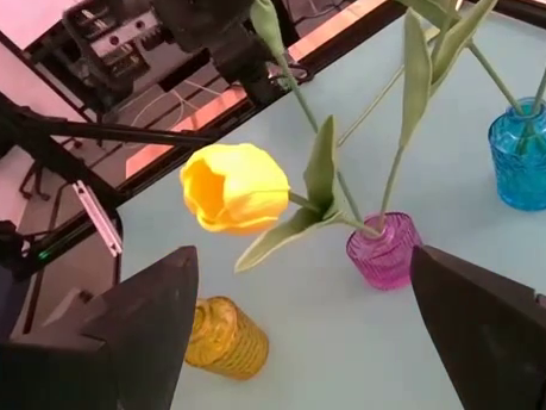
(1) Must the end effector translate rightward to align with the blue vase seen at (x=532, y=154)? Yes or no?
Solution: Yes
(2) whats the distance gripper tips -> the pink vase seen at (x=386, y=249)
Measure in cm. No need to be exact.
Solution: Approximately 26 cm
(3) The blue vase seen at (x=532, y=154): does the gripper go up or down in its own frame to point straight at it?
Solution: Down
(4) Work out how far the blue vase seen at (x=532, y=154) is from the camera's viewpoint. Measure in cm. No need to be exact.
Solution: Approximately 33 cm
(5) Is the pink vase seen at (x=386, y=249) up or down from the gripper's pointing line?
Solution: Down
